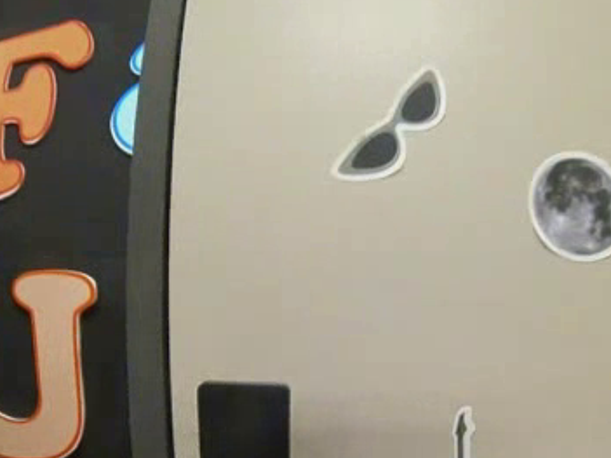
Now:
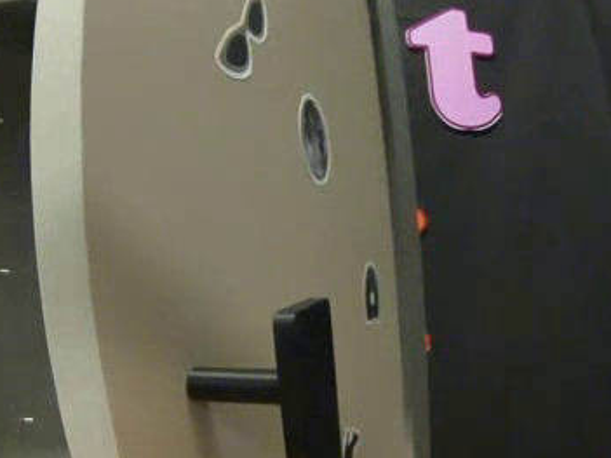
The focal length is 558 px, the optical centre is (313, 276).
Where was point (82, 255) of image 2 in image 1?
moved
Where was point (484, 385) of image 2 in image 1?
out of view
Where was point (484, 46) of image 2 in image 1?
out of view
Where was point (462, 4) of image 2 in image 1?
out of view
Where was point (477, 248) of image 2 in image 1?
out of view
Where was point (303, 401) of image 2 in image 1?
moved
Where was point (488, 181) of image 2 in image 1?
out of view
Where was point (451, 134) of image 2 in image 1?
out of view
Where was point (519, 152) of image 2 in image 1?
out of view
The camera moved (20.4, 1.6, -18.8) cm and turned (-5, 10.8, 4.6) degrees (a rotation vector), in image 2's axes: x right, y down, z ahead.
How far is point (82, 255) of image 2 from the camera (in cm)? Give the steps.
Match in image 1: it moved, so can't triangulate
Depth ≈ 11.5 cm
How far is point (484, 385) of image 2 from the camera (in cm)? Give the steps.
Match in image 1: out of view, so can't triangulate
Depth ≈ 102.2 cm
